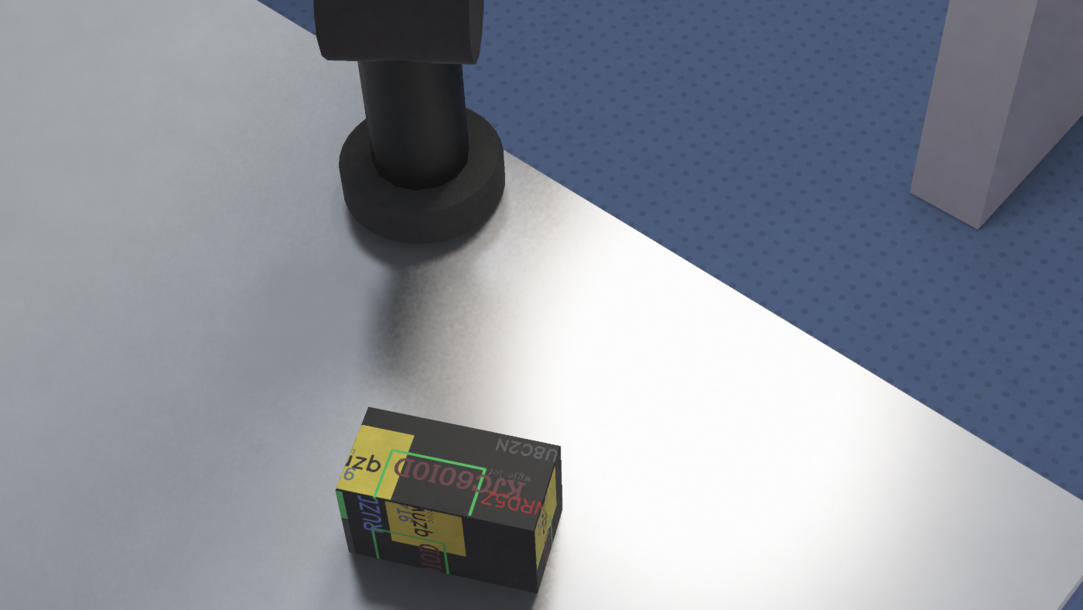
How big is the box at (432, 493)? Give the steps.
Physical size ≈ 14.6 cm
Opposite edges: (342, 474), (558, 521)
Size in the image = sqrt((558 - 342)^2 + (521 - 474)^2) = 221 px
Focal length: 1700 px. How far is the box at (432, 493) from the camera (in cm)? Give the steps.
Depth = focal length * physical size / size in the image = 1700 * 14.6 / 221 = 112.3 cm
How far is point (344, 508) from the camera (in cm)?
109.1
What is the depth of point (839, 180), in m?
2.578
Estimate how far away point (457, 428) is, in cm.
110.3
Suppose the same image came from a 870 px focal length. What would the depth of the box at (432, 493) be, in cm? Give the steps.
Depth = focal length * physical size / size in the image = 870 * 14.6 / 221 = 57.5 cm
